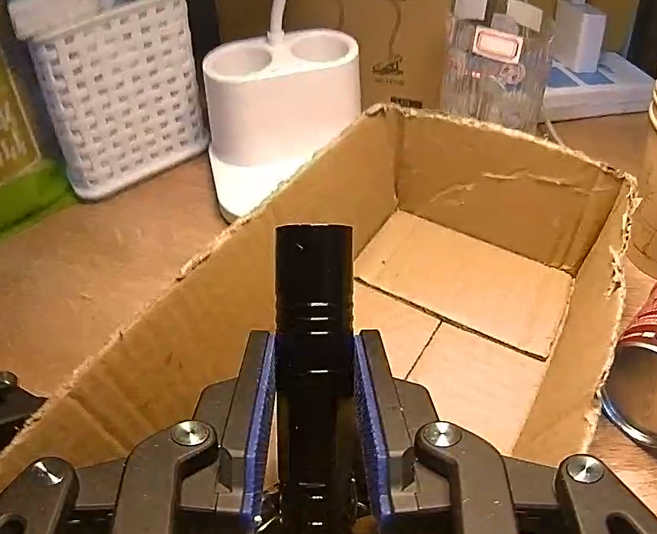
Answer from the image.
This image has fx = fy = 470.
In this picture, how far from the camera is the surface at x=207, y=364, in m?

0.167 m, roughly.

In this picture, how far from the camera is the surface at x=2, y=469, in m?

0.102 m, roughly.

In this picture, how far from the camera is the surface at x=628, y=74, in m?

0.329 m, roughly.

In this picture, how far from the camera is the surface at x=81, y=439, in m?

0.126 m, roughly.

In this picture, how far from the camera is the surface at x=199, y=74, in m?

0.303 m, roughly.

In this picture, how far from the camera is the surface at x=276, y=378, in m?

0.113 m, roughly.

